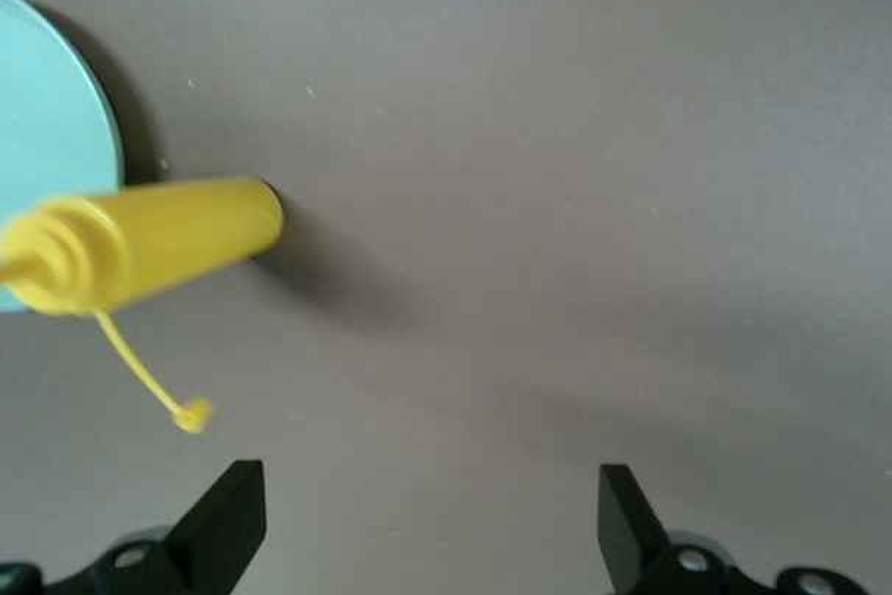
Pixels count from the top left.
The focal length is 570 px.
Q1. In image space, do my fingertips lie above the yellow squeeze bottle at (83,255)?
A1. No.

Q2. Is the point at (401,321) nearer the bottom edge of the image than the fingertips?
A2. No.

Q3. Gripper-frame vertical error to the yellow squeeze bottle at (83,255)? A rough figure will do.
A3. The TCP, moving up or down in the gripper's own frame to center on the yellow squeeze bottle at (83,255), needs to go 0.06 m up.

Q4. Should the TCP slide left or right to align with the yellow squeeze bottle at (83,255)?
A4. To line up with the yellow squeeze bottle at (83,255), the gripper must shift left.

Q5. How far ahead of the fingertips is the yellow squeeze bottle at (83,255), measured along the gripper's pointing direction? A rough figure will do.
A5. The remaining forward travel before the fingers are even with the yellow squeeze bottle at (83,255) is 0.05 m.

